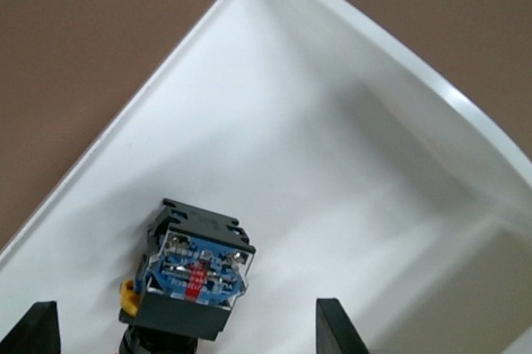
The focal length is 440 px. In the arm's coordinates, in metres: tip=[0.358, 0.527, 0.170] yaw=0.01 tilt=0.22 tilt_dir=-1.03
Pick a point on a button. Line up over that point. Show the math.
Button: pixel (189, 288)
Spot straight below the gripper: (187, 307)
Offset right in the picture ≈ 0.000 m
Offset up in the picture ≈ 0.013 m
Picture right, in the arm's axes = (cos(yaw), sin(yaw)) = (cos(0.01), sin(0.01)) = (1.000, 0.010)
Picture up, in the arm's axes = (-sin(yaw), cos(yaw)) = (-0.010, 1.000)
Move = offset right · picture right + offset up · picture up = 0.000 · (1.000, 0.010) + 0.013 · (-0.010, 1.000) = (0.000, 0.013) m
New position = tip + move = (0.358, 0.527) + (0.000, 0.013) = (0.358, 0.540) m
Distance to move = √(0.000² + 0.013²) = 0.013 m
Already lined up (within 0.02 m)? 0.013 < 0.02, so yes
